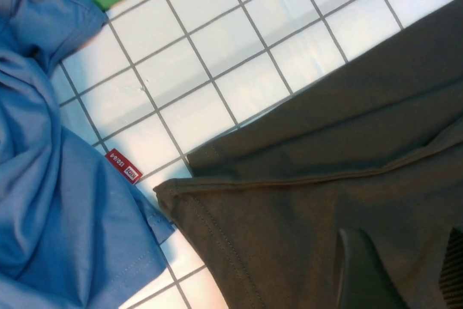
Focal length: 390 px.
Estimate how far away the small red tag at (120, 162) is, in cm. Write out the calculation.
True size: about 3.0 cm
Edges: (109, 151), (138, 180)
Size in the image = sqrt((138 - 109)^2 + (180 - 151)^2) = 41 px
Distance = focal length * true size / size in the image = 390 * 3.0 / 41 = 28.5 cm
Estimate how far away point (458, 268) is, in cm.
10.5
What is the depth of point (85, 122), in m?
0.289
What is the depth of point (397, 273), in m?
0.265
